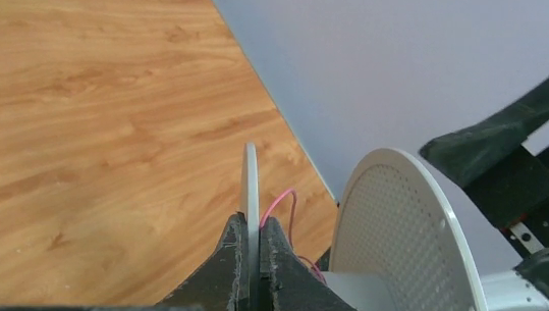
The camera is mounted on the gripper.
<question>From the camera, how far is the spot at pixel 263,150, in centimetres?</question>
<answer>It's about 74.1 centimetres away.</answer>
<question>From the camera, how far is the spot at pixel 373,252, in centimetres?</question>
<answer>It's about 20.9 centimetres away.</answer>
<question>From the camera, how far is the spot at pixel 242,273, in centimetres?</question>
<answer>It's about 9.3 centimetres away.</answer>
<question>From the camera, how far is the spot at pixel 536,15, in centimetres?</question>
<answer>It's about 68.6 centimetres away.</answer>
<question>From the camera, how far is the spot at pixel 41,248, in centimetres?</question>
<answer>It's about 39.7 centimetres away.</answer>
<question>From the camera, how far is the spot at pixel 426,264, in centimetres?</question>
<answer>It's about 15.6 centimetres away.</answer>
